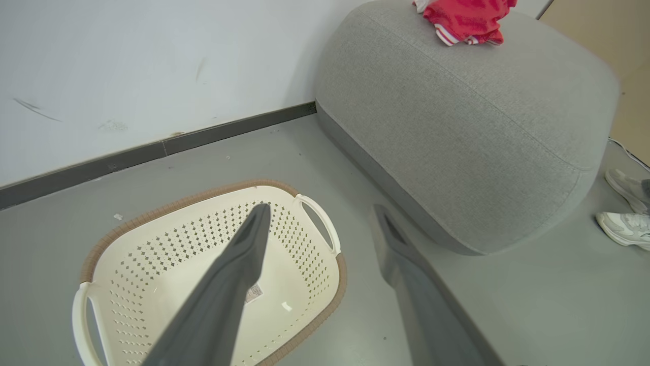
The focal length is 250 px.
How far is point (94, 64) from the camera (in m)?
0.344
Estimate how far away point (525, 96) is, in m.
0.362
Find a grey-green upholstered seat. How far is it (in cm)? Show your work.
Pixel: (457, 126)
Edge pixels: (336, 29), (585, 195)
Span in pixels = √((585 − 336)² + (195 − 29)²) = 299 px
Real span ≈ 51.6 cm
Depth = focal length × real span ÷ span in pixels = 250 × 51.6 ÷ 299 = 43.1 cm
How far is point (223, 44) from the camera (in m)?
0.444
